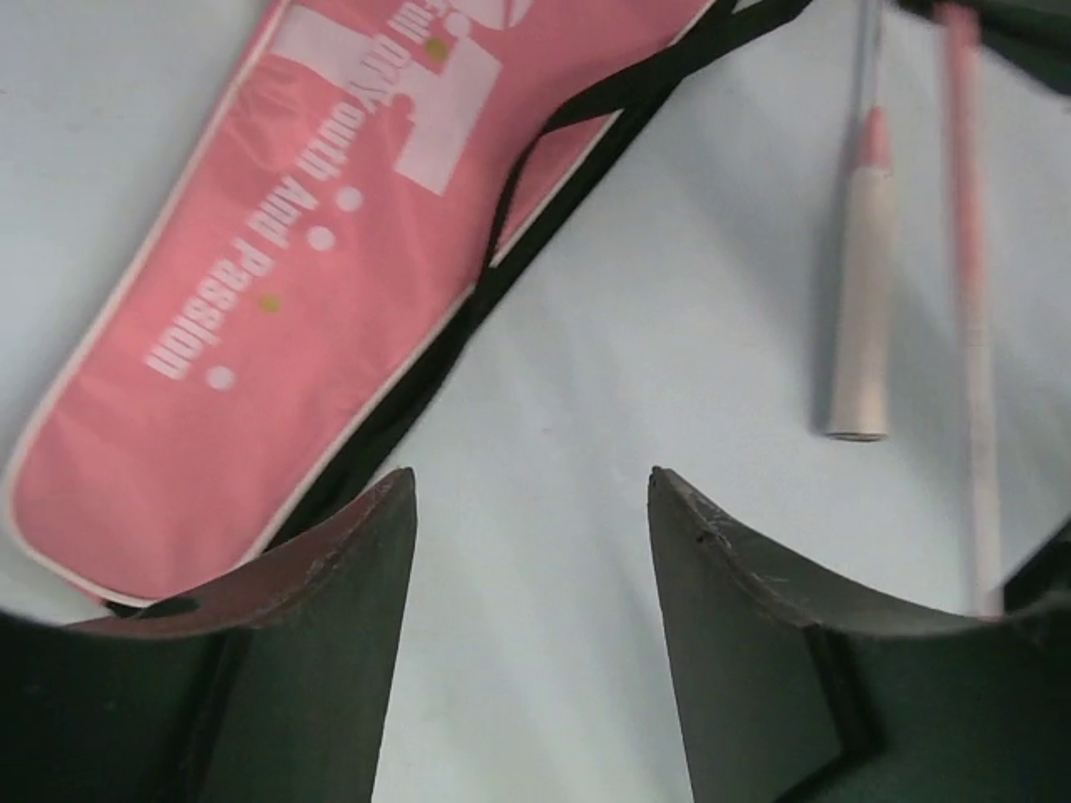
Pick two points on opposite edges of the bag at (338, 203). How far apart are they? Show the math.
Actual size ≈ 15.5 cm
Edge pixels: (223, 97), (474, 329)
Size in pixels = √((474 - 223)² + (329 - 97)²) = 342 px
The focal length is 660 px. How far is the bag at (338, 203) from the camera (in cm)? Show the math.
Depth = focal length × actual size / size in pixels = 660 × 15.5 / 342 = 29.9 cm
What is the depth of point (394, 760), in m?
0.297
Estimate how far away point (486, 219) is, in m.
0.321
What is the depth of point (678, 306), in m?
0.363
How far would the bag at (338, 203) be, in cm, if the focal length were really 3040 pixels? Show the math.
Depth = focal length × actual size / size in pixels = 3040 × 15.5 / 342 = 137.8 cm
